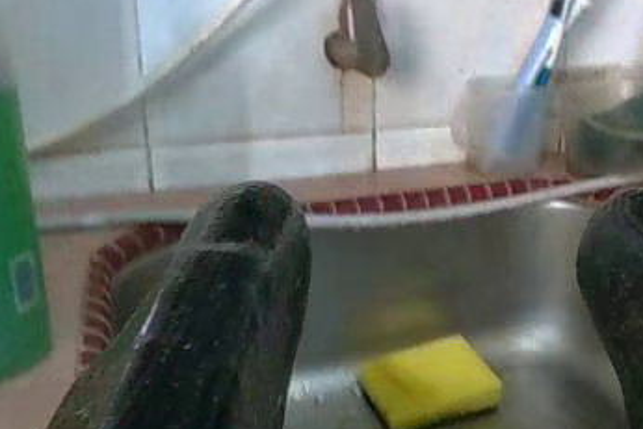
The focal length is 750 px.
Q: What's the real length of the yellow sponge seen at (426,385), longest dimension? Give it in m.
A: Best guess, 0.097 m.
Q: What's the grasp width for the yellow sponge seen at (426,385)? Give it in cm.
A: Around 6.5 cm across.
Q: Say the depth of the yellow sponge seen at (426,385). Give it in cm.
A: I'd estimate 58.5 cm.
